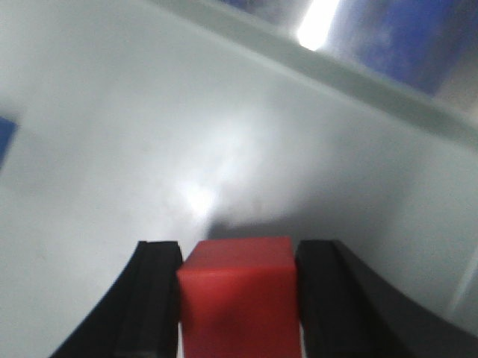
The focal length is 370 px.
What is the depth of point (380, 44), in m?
0.196
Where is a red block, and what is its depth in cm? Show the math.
Location: (237, 283)
Opposite edges: (181, 302), (295, 296)
Apparent size = sqrt((295 - 181)**2 + (302 - 296)**2) = 114 px
True size ~ 3.1 cm
Distance from the camera = focal length * true size / apparent size = 370 * 3.1 / 114 = 10.1 cm
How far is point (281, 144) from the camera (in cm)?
19.2
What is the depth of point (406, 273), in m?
0.184
